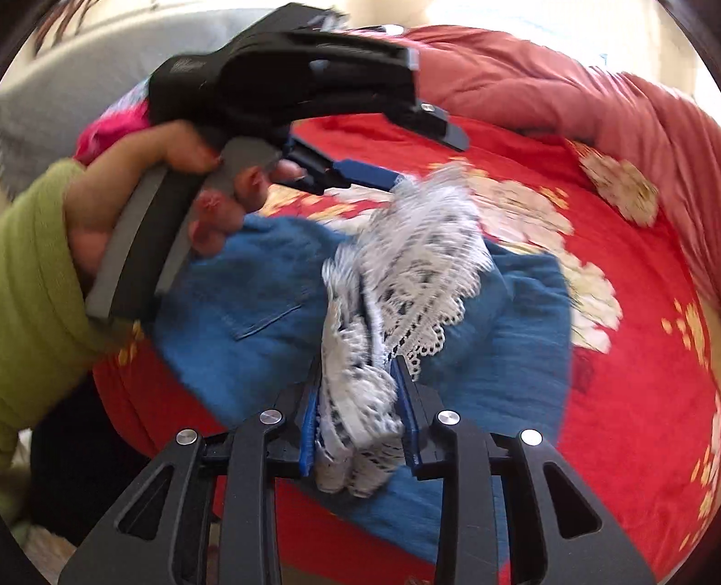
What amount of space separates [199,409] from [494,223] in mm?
335

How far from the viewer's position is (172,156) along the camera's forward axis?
0.087 m

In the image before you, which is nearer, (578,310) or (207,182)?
(207,182)

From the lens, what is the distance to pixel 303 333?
17.0cm

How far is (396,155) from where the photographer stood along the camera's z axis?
16.76 inches

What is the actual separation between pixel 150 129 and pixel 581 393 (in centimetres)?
29.5

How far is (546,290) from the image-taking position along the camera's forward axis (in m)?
0.185

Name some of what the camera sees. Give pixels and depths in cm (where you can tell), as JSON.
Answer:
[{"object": "pink garment", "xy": [114, 128]}, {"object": "blue pants", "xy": [251, 324], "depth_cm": 18.1}, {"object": "white lace hem", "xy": [419, 269]}, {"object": "red flowered blanket", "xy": [634, 406]}]

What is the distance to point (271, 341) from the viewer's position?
0.171 meters

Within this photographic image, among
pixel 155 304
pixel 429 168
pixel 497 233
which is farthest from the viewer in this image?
pixel 429 168

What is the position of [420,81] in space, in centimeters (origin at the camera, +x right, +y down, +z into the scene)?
(12.4, -43.2, 44.5)

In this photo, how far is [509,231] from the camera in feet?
0.914

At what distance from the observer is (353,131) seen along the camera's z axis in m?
0.489

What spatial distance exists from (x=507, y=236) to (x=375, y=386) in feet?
0.838

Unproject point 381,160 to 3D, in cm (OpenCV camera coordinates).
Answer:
(3.5, -21.3, 41.5)

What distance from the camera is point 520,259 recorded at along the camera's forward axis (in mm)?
206

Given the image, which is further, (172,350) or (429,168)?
(429,168)

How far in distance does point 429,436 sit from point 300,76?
0.136 m
